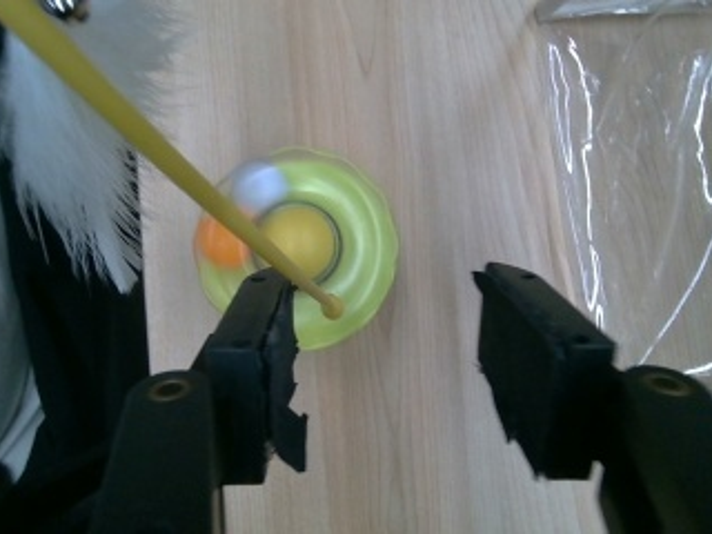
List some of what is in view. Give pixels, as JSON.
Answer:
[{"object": "thin yellow stick", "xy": [154, 156]}]

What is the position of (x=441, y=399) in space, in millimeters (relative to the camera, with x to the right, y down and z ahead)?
(45, 70, 258)

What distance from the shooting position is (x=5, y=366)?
0.853 ft

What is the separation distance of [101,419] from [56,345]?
2.04 inches

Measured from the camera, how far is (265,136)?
0.846 feet

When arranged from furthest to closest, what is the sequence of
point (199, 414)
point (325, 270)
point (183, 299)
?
point (183, 299), point (325, 270), point (199, 414)

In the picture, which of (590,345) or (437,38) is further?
(437,38)

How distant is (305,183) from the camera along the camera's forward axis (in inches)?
7.82

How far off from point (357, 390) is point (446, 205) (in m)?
0.111

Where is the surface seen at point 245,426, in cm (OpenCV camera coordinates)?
(-1.7, 2.5, 7.5)

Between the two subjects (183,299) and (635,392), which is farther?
(183,299)

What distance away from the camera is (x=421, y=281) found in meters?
0.262

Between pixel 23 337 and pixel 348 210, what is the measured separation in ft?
0.676

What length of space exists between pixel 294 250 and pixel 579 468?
0.135 metres

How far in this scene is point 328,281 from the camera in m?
0.198

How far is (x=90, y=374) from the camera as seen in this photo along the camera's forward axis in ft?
0.939

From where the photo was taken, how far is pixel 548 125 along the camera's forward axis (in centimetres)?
28.1

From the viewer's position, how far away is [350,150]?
26.3 centimetres
